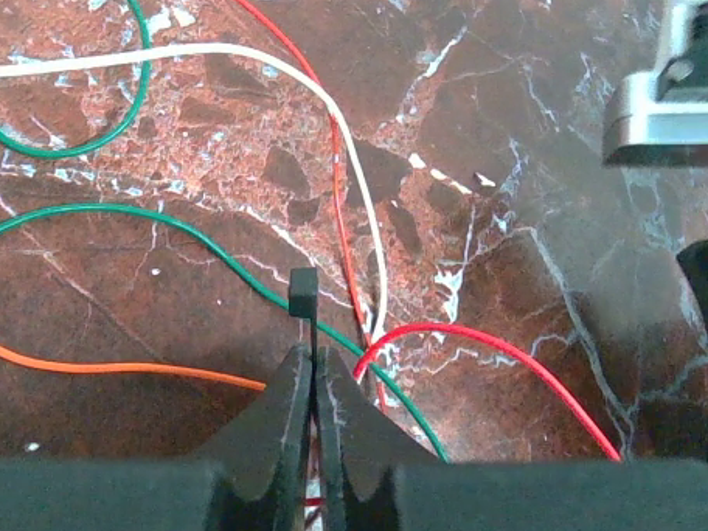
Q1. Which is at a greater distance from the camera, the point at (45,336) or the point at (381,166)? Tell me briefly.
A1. The point at (381,166), I'd say.

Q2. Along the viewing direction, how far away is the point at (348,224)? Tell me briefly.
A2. The point at (348,224) sits about 19 centimetres away.

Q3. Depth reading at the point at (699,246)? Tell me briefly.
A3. 22 centimetres.

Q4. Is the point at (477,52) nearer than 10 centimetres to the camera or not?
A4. Nope

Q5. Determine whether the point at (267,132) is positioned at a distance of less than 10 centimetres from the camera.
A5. Nope

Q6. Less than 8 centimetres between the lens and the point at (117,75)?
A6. Nope

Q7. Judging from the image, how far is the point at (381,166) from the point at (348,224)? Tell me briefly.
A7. 3 centimetres

